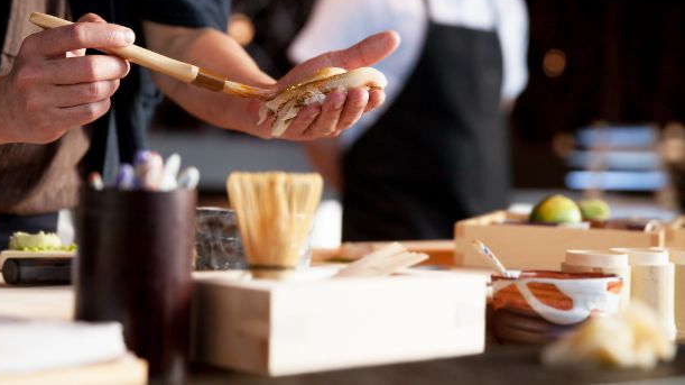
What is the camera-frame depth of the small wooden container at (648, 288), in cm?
110.6
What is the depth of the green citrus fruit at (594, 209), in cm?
166.6
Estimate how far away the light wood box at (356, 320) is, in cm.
81.1
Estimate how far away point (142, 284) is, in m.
0.757
